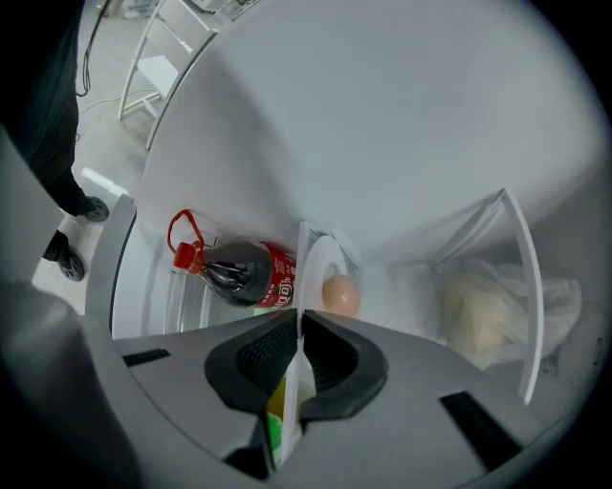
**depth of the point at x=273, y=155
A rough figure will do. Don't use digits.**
Eight centimetres.

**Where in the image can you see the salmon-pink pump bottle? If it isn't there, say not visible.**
not visible

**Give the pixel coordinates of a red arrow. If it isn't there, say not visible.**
not visible

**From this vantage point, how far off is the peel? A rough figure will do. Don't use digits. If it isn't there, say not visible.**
not visible

